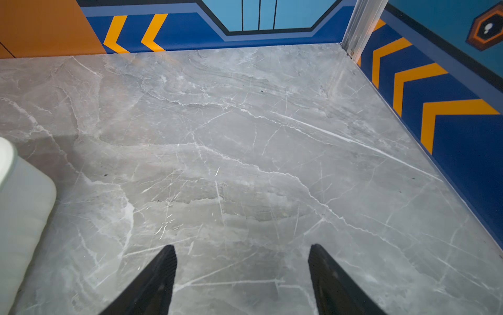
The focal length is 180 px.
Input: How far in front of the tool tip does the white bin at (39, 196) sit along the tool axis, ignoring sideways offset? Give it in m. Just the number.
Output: 0.079
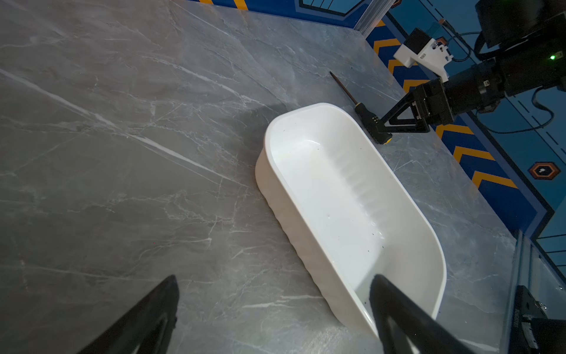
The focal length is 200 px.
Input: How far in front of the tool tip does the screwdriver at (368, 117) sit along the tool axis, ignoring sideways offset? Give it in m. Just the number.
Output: 0.347
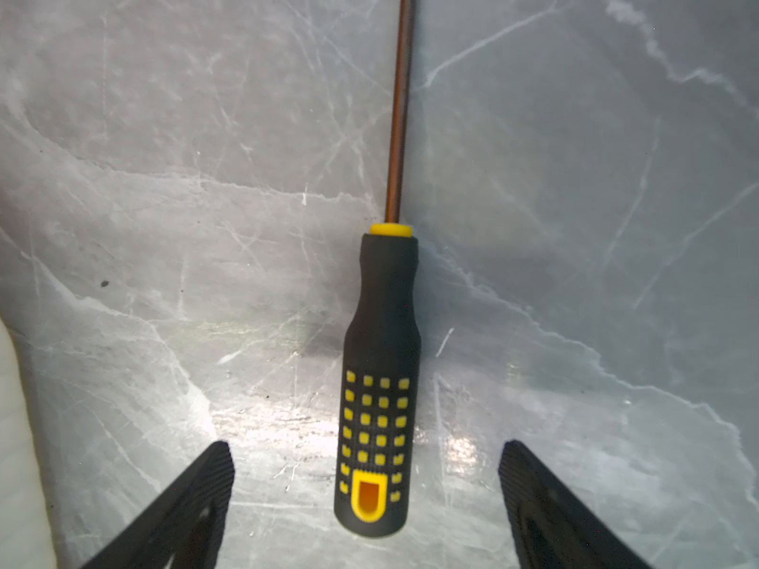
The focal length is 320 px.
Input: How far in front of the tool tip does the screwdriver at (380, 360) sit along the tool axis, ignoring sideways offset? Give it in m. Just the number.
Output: 0.014
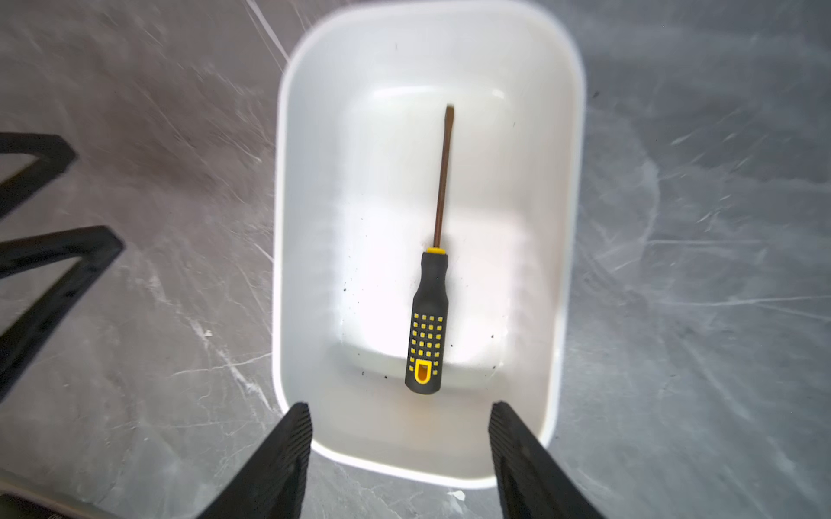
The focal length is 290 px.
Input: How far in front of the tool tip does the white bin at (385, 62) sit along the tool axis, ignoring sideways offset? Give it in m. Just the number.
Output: 0.163
